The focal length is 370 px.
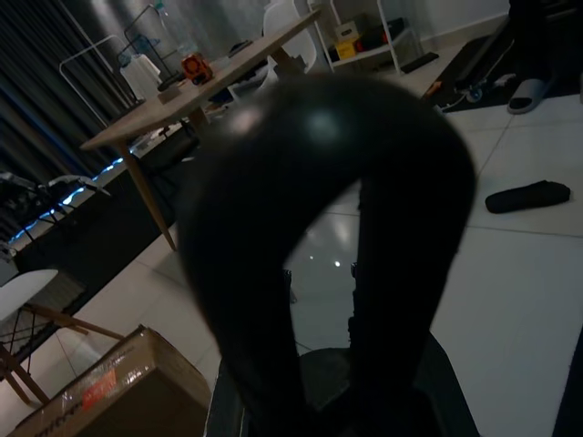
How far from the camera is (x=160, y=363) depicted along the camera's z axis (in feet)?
2.981

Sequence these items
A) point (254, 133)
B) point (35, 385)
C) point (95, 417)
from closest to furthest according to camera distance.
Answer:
point (254, 133), point (95, 417), point (35, 385)

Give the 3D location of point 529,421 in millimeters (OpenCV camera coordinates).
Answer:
(431, 380, 670)

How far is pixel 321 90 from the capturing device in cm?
7.1

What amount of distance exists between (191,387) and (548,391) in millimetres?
821

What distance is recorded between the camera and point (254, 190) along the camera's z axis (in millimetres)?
53

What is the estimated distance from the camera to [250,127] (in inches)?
2.92

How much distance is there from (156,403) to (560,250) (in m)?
1.059

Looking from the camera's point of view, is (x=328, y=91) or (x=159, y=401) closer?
(x=328, y=91)

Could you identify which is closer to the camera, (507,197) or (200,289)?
(200,289)

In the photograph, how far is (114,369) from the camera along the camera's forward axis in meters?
0.932

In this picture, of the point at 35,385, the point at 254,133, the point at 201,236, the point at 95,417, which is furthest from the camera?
the point at 35,385

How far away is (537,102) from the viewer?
4.679ft

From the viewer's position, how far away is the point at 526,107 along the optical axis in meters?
1.421

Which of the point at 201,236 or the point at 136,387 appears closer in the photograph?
the point at 201,236

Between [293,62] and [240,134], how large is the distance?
4.049 ft

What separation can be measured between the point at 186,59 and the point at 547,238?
1.100 m

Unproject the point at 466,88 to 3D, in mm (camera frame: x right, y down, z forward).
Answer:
(784, -560, 1657)

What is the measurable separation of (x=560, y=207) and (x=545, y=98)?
0.650 metres

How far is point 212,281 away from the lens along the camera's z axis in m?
0.053

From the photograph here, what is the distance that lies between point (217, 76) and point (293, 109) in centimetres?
111.3

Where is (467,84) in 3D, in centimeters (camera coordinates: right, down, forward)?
(78.6, -57.9, 165.2)

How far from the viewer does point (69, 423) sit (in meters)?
0.861
